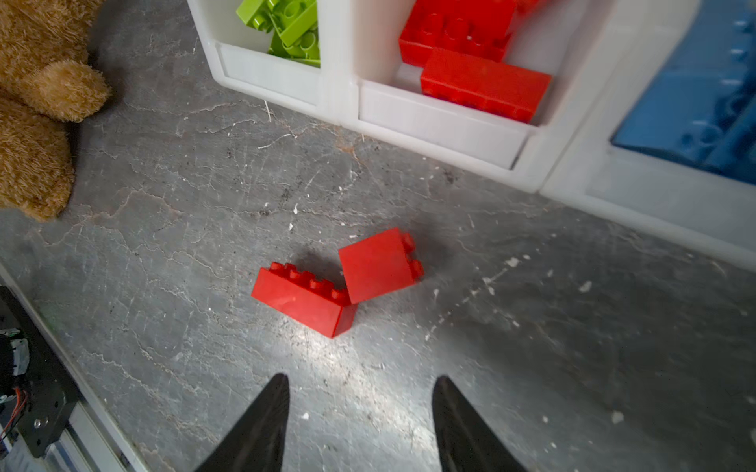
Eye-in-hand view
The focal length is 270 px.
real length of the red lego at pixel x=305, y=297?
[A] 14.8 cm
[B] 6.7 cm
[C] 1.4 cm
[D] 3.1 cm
B
